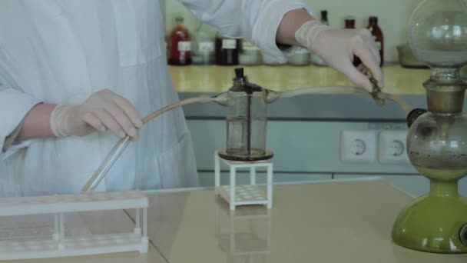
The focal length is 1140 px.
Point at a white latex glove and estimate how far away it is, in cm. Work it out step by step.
Location: (96, 116)
Edges: (50, 120), (137, 114)
Apparent size = √((137 - 50)² + (120 - 114)²) = 87 px
True size ≈ 14.8 cm
Depth = focal length × true size / apparent size = 1140 × 14.8 / 87 = 193.9 cm
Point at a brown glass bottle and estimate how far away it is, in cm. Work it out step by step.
Location: (377, 35)
Edges: (372, 16), (382, 65)
Apparent size = √((382 - 372)² + (65 - 16)²) = 50 px
True size ≈ 13.6 cm
Depth = focal length × true size / apparent size = 1140 × 13.6 / 50 = 310.1 cm
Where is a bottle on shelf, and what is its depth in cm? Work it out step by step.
Location: (313, 55)
Edges: (316, 64), (325, 10)
Apparent size = √((325 - 316)² + (64 - 10)²) = 55 px
True size ≈ 15.1 cm
Depth = focal length × true size / apparent size = 1140 × 15.1 / 55 = 313.0 cm
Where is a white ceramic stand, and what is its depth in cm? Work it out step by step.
Location: (246, 190)
Edges: (214, 171), (272, 194)
Apparent size = √((272 - 214)² + (194 - 171)²) = 62 px
True size ≈ 10.6 cm
Depth = focal length × true size / apparent size = 1140 × 10.6 / 62 = 194.9 cm
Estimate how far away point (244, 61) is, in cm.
312.5
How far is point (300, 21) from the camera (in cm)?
212.2
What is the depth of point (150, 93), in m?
2.208
